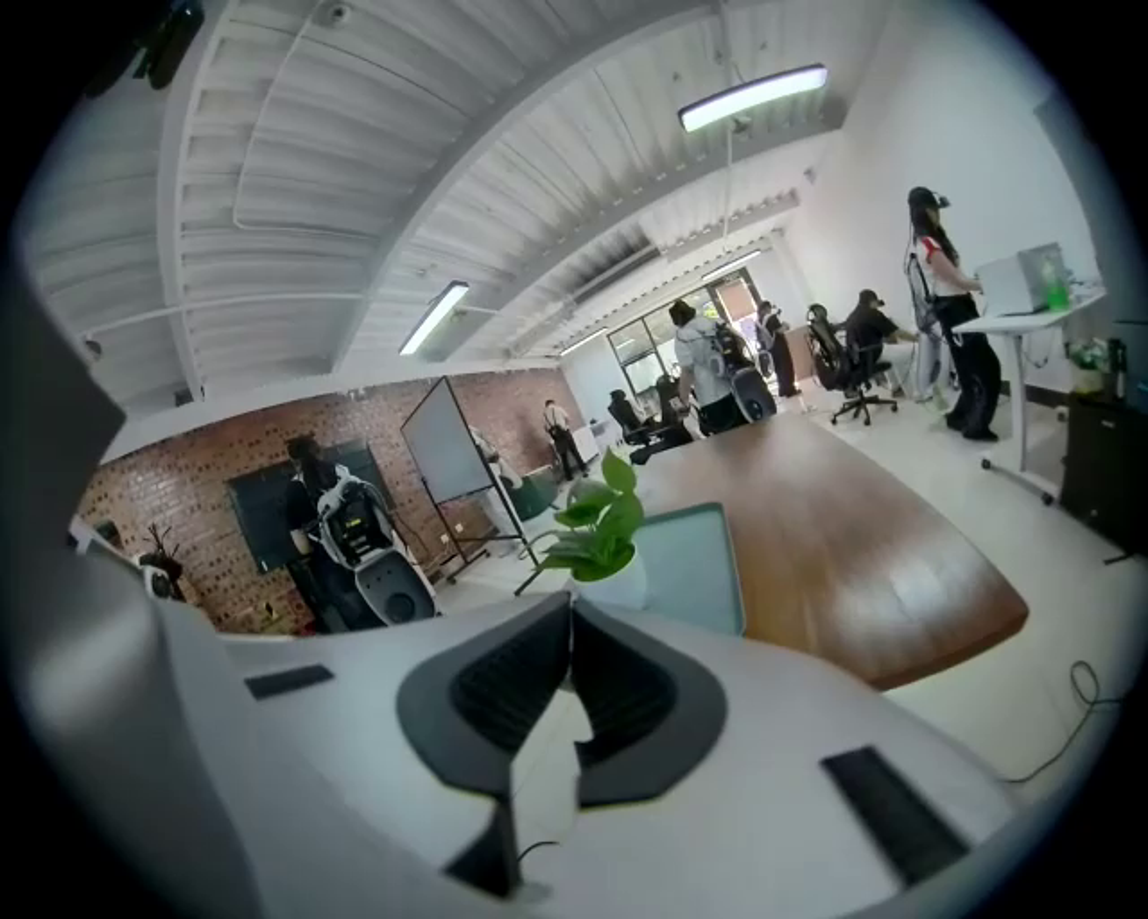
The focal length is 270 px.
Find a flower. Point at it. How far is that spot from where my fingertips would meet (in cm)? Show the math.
Where the fingertips would meet: at (556, 584), depth ≈ 10.7 cm
Flower: at (603, 523), depth ≈ 30.5 cm
Ahead = object depth − fingertip depth = 30.5 − 10.7 = 19.8 cm
Right of the fingertips ≈ 4.2 cm
Down from the fingertips ≈ 2.3 cm
Total distance = √(ahead² + right² + down²) = √(19.8² + 4.2² + 2.3²) = 20.4 cm
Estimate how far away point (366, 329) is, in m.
2.509
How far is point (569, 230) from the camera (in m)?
2.505
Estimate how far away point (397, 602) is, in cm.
120.8
